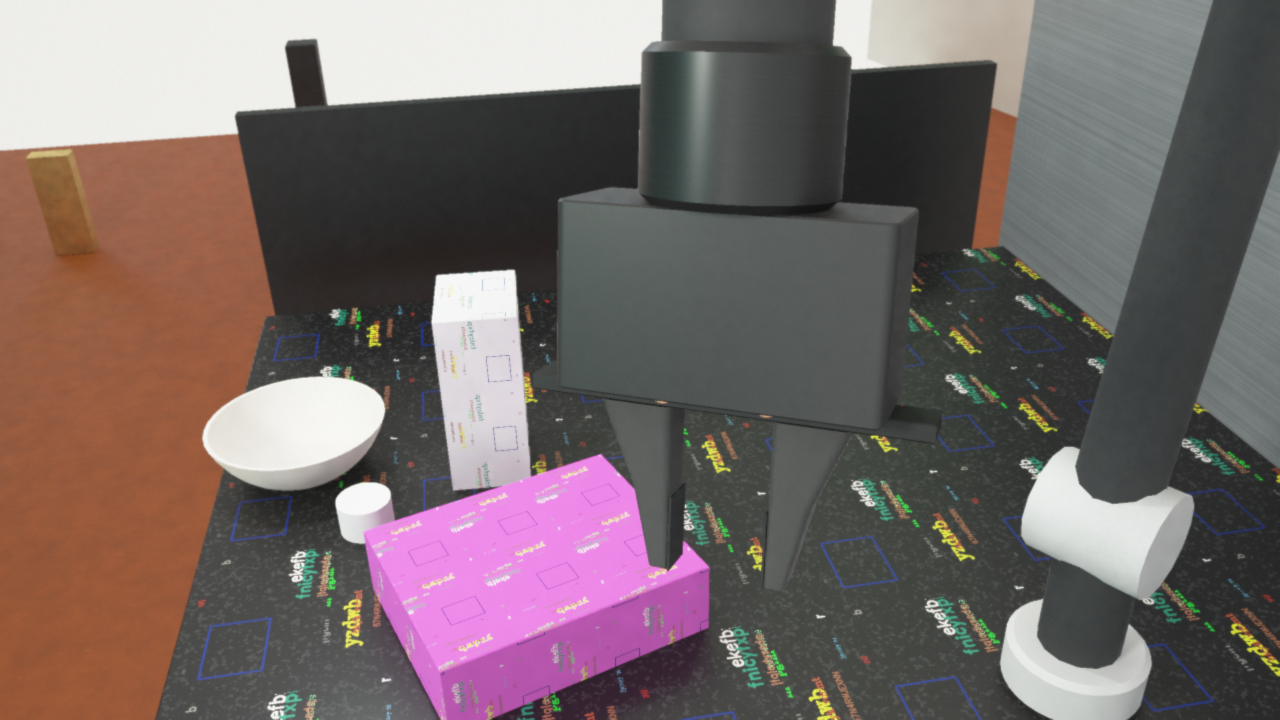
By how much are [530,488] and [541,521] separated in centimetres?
4.3

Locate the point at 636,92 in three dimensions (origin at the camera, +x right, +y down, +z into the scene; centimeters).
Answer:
(-0.4, -31.8, 128.5)

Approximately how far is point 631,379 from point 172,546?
7.585 ft

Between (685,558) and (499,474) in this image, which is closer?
(685,558)

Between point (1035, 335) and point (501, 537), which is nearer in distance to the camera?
point (501, 537)

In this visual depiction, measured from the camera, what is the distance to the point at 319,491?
916 millimetres

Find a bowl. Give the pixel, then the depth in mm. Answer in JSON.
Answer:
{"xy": [295, 432], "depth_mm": 982}

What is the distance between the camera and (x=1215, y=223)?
0.56m

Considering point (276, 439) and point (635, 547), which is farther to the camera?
point (276, 439)

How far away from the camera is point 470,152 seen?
50.53 inches

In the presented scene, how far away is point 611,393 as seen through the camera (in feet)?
1.13

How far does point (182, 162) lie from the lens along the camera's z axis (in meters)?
4.73

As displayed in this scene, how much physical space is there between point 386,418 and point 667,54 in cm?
76.5

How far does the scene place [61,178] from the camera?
12.162 ft

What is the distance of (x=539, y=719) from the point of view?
27.22 inches

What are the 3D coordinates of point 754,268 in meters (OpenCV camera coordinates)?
(0.034, -0.027, 0.317)

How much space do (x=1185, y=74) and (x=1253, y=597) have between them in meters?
0.48

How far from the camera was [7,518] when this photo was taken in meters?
2.48
